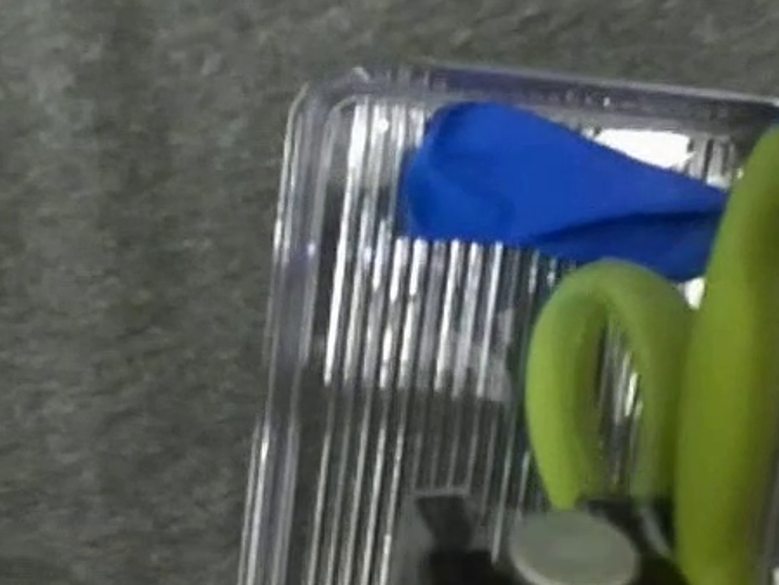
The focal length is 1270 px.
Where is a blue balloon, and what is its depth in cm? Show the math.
Pixel: (535, 183)
Edges: (551, 258), (572, 131)
Span in pixels = √((572 − 551)² + (258 − 131)²) = 129 px
Actual span ≈ 2.2 cm
Depth = focal length × actual span ÷ span in pixels = 1270 × 2.2 ÷ 129 = 21.7 cm
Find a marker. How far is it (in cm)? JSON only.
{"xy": [576, 559], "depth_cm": 14.4}
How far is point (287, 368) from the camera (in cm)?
23.4
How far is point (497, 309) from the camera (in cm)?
23.2
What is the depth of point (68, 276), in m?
0.23
